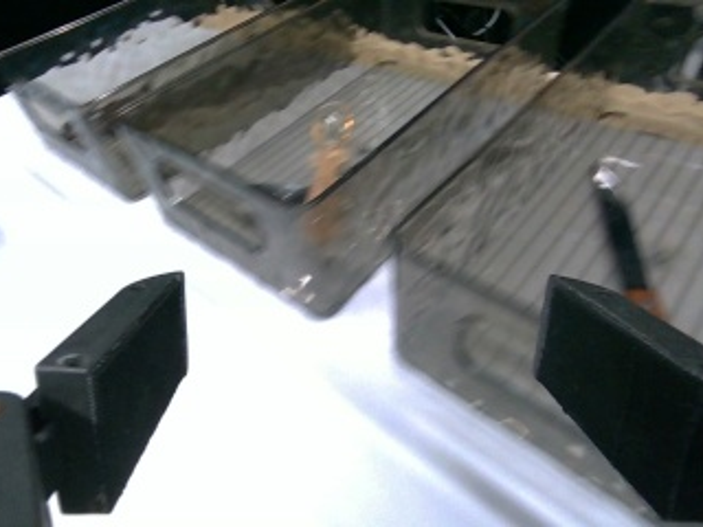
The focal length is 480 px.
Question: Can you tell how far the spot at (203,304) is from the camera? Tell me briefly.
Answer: The depth of the spot at (203,304) is 10.2 inches.

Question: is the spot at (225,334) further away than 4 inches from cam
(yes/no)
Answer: yes

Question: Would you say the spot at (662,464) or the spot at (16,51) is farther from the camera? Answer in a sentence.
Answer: Of the spot at (662,464) and the spot at (16,51), the camera is farther from the spot at (16,51).

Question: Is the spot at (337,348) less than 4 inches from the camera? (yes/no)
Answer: no

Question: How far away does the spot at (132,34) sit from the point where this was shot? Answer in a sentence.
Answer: The spot at (132,34) has a depth from the camera of 16.5 inches.

